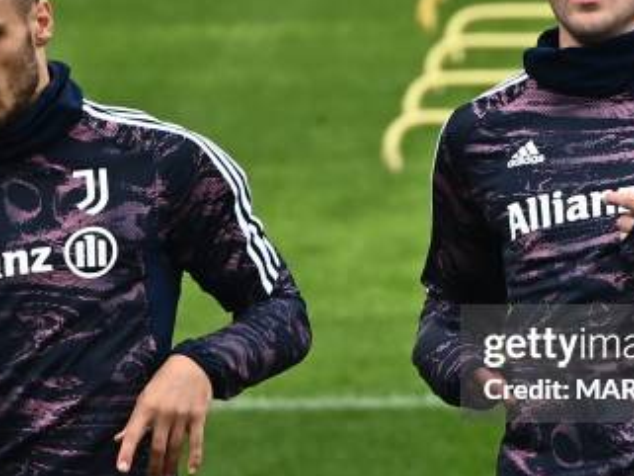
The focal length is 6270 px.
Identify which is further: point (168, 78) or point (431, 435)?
point (168, 78)

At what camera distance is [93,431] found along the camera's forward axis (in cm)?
1452

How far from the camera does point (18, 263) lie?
48.2 ft

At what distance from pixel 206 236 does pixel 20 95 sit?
0.62 meters

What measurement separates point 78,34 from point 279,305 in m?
32.1

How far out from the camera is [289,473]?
2696cm

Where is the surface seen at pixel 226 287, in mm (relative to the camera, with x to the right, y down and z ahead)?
(-218, 118, 15056)

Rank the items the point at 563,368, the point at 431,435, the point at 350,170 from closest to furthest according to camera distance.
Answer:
the point at 563,368, the point at 431,435, the point at 350,170

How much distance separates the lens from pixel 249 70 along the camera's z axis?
147ft

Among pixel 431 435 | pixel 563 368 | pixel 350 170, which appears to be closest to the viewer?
pixel 563 368

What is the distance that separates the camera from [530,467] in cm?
1458

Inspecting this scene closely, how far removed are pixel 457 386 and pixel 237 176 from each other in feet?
2.53

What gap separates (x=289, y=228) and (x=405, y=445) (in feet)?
30.1

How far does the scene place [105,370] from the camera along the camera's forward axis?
1454 cm

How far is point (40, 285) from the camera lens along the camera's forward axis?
48.0ft

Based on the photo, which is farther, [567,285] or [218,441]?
[218,441]

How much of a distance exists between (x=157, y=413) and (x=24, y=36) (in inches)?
46.2

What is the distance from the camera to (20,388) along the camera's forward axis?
47.7 ft

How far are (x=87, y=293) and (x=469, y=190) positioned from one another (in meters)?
1.14

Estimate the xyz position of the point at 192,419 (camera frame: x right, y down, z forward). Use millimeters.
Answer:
(-279, 408, 14088)

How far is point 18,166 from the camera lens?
14895 mm

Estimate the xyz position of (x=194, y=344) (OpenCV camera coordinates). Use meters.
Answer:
(-0.28, 0.24, 14.37)

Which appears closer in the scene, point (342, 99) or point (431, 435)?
point (431, 435)
